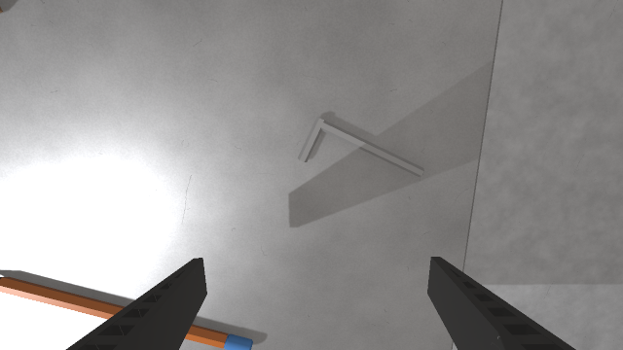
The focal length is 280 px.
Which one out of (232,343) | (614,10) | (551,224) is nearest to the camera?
(232,343)

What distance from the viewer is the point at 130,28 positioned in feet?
0.392

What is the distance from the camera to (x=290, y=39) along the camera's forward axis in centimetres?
12.0

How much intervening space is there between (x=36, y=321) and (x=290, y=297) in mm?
144

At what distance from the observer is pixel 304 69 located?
12.3 centimetres

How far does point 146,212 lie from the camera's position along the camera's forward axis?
0.459 feet

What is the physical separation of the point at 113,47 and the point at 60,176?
0.225 feet

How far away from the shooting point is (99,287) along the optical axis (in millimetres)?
150

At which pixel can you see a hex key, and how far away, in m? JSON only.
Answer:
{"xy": [355, 142], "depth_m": 0.127}

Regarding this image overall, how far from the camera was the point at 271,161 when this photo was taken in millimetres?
134

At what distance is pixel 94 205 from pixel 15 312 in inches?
3.35

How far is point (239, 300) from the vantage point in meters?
0.152

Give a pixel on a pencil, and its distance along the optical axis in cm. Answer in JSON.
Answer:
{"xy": [109, 310], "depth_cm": 14.7}

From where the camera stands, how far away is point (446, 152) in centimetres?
13.2

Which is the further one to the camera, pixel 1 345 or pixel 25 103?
pixel 1 345

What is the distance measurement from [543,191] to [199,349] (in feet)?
3.075

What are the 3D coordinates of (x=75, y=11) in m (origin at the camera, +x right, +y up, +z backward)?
(-0.101, 0.070, -0.118)

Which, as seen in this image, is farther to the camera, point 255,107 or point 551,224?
point 551,224

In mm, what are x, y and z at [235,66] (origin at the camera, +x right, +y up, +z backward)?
(-34, 48, -123)
